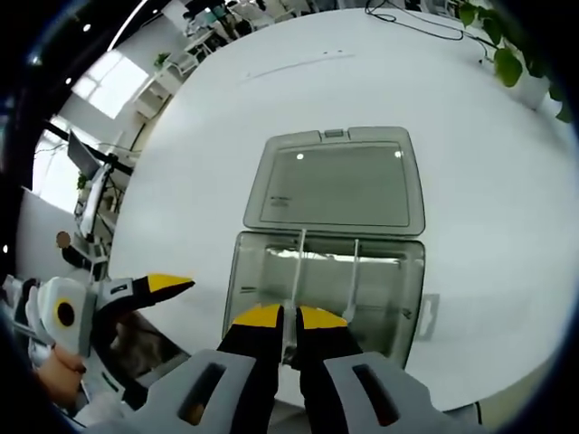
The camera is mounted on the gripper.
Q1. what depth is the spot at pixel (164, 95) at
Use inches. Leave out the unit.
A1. 116.5

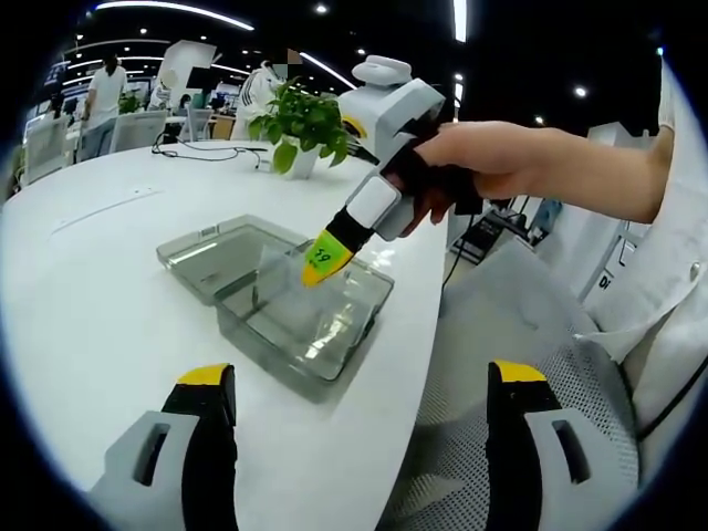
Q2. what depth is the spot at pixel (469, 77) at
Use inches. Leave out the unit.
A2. 108.2

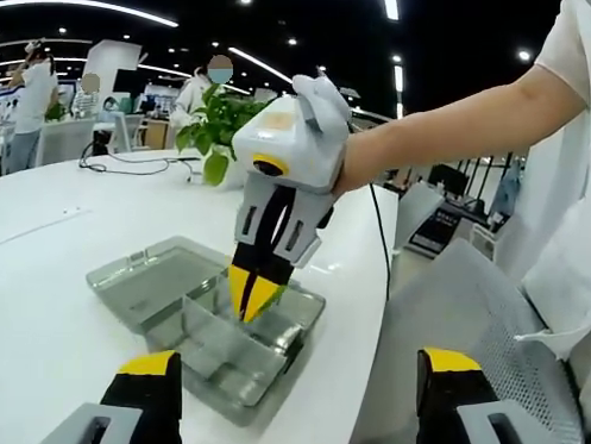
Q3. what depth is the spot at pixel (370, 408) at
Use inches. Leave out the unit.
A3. 7.7

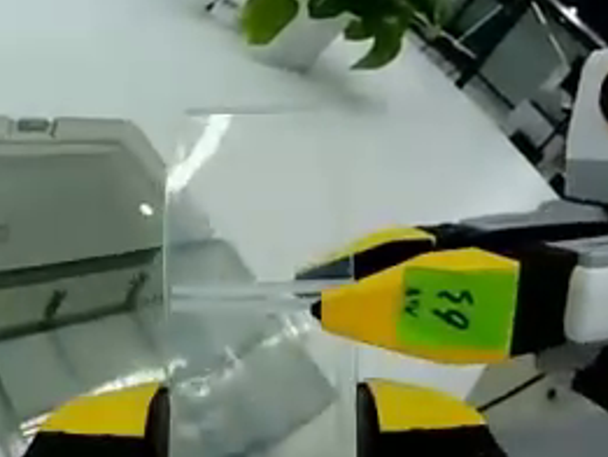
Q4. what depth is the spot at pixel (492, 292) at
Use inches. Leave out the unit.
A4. 4.4

